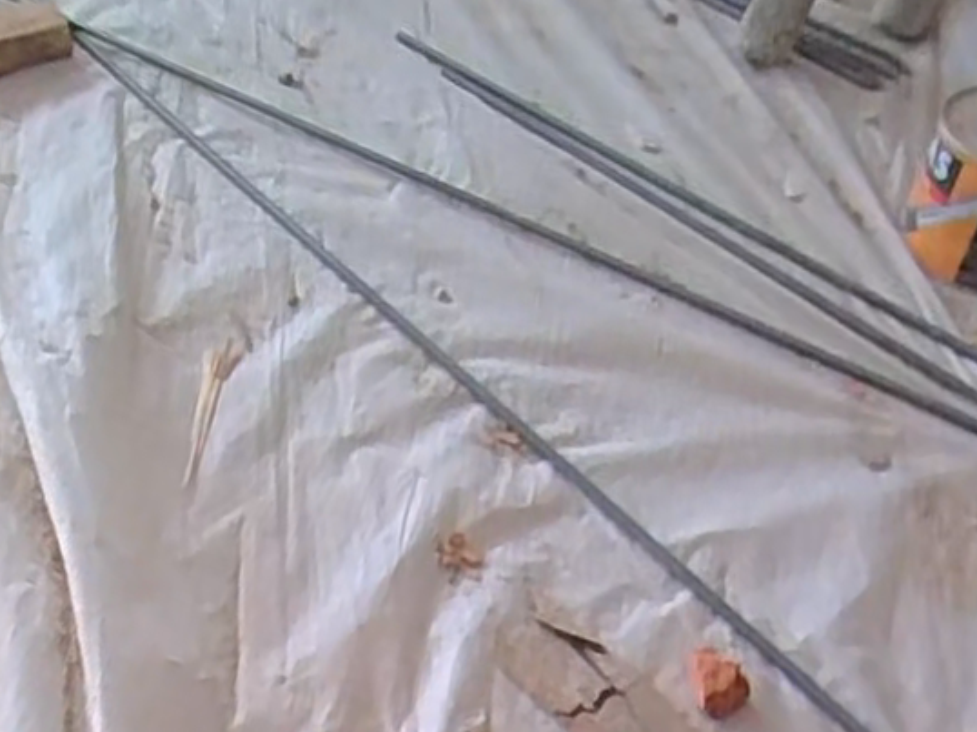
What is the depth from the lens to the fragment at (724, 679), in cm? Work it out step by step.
Opposite edges: (717, 650), (717, 720)
Actual span across the line of sight ~ 3.2 cm
Span in the image = 720 - 650 = 70 px
Focal length ~ 1180 px
Depth = focal length * actual span / span in the image = 1180 * 3.2 / 70 = 53.9 cm
